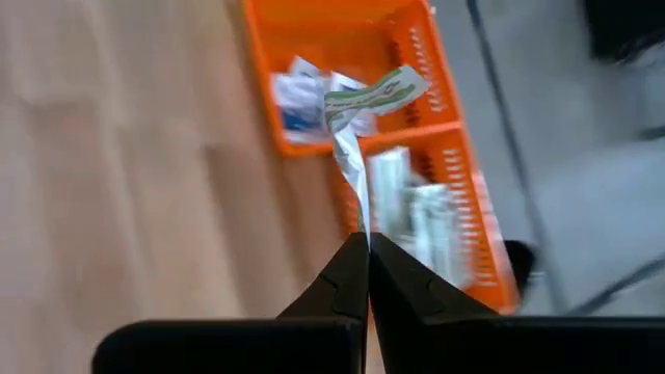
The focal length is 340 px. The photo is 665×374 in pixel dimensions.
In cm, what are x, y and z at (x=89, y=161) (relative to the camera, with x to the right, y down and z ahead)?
(-15.2, -1.6, 20.6)

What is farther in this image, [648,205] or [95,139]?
[648,205]

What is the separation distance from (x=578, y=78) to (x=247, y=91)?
2370mm

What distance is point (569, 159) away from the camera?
1834mm

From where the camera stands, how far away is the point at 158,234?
0.216 metres

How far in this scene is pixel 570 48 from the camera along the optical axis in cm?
201.2

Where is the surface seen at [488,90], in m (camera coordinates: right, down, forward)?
(0.746, -0.472, 1.651)

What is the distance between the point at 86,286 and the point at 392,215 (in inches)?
7.60

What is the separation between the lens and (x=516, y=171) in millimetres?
1637

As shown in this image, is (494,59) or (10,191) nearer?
(10,191)

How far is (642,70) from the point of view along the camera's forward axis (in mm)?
2244

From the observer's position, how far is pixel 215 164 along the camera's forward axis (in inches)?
9.34

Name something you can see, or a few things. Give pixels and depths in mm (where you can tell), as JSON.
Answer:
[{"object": "strip", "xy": [350, 159]}, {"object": "orange trays", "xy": [416, 208], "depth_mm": 240}]

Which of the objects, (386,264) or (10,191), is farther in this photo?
(10,191)

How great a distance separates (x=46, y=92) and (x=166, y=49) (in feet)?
0.252

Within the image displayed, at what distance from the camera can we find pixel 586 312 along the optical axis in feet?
5.525

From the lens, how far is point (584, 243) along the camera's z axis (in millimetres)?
1765

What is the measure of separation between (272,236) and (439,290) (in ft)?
0.630
